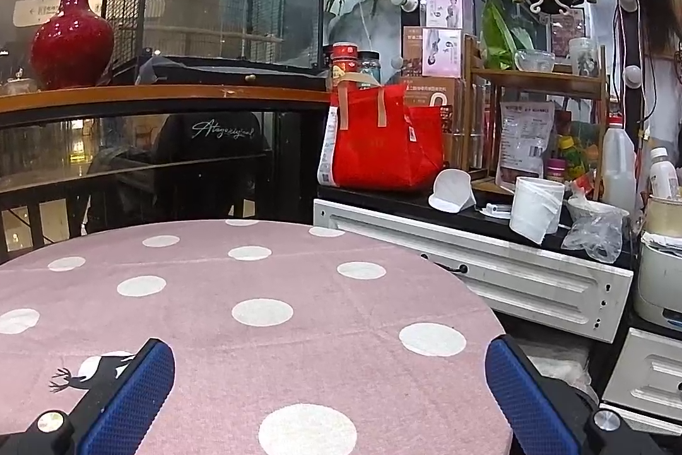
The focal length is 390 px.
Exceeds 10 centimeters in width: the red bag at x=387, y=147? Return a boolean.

true

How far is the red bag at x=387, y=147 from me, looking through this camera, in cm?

89.9

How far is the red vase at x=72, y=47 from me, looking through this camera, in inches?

27.4

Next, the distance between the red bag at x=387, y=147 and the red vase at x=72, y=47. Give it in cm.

81.6

